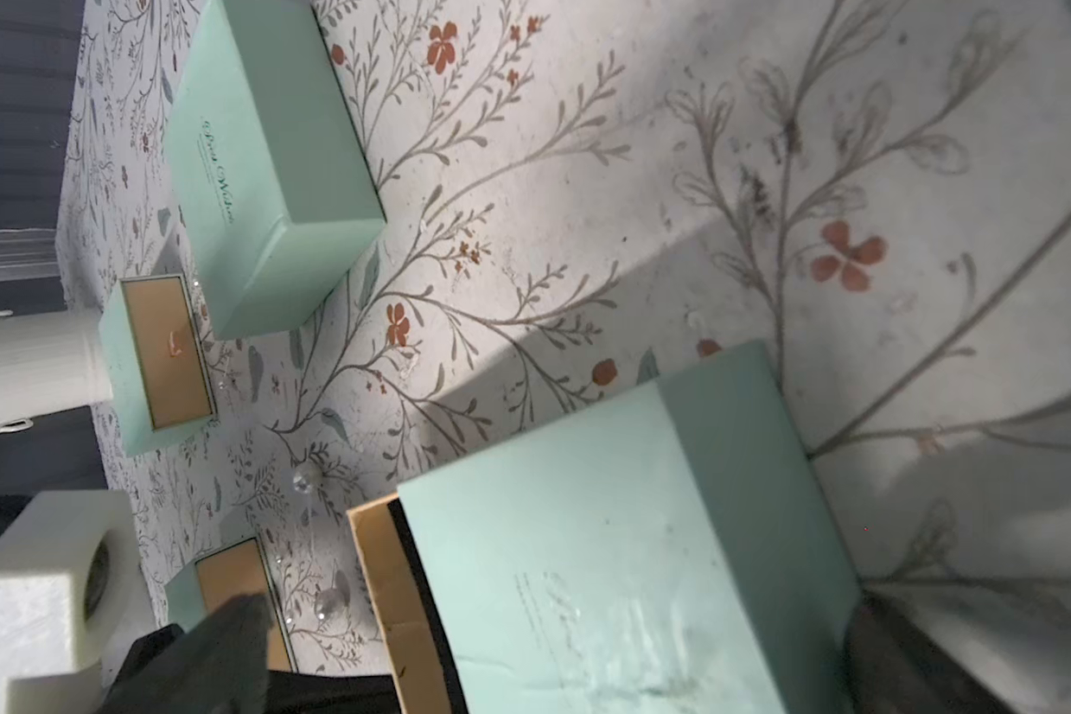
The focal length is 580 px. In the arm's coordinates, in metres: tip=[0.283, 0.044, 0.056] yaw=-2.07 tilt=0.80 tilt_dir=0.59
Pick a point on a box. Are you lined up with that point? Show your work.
Box: at (640, 570)
Where the gripper would land if it went straight down: (599, 604)
Error right in the picture ≈ 0.009 m
Error up in the picture ≈ 0.009 m
Picture right, in the arm's axes = (cos(yaw), sin(yaw)) = (cos(-2.07), sin(-2.07)) = (-0.479, -0.878)
Picture up, in the arm's axes = (-sin(yaw), cos(yaw)) = (0.878, -0.479)
Move = error right · picture right + error up · picture up = 0.009 · (-0.479, -0.878) + 0.009 · (0.878, -0.479) = (0.004, -0.012) m
New position = tip + move = (0.283, 0.044) + (0.004, -0.012) = (0.287, 0.032) m
Distance to move = √(0.004² + (-0.012)²) = 0.013 m
Lined up (within 0.02 m)? 0.013 < 0.02, so yes
